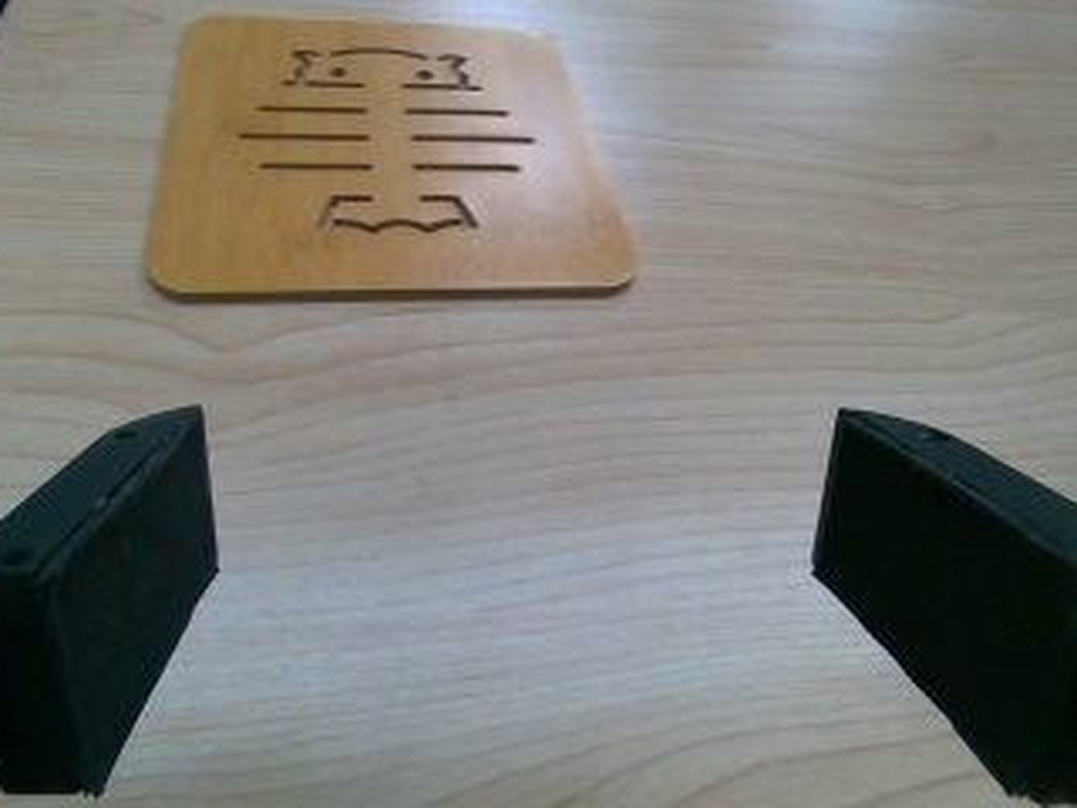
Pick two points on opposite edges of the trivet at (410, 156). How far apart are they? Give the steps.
Physical size ≈ 13.9 cm
Endpoints: (163, 156), (597, 156)
Apparent size = 597 − 163 = 434 px
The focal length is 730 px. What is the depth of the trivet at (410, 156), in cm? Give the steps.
Depth = focal length × physical size ÷ apparent size = 730 × 13.9 ÷ 434 = 23.4 cm
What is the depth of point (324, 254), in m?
0.206
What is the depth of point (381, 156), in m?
0.234
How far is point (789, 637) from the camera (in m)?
0.159
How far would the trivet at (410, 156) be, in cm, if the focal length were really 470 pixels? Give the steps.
Depth = focal length × physical size ÷ apparent size = 470 × 13.9 ÷ 434 = 15.1 cm
